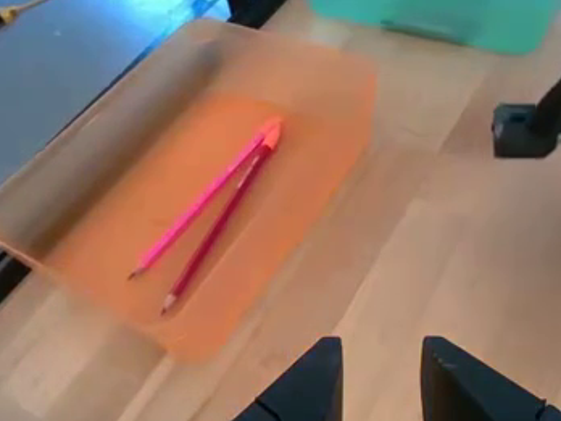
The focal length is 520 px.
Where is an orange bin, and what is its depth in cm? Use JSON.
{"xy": [87, 207], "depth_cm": 42.9}
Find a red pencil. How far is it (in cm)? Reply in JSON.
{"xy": [261, 154], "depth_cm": 43.6}
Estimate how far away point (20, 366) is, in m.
0.360
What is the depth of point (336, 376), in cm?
8.9
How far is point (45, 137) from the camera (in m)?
1.946
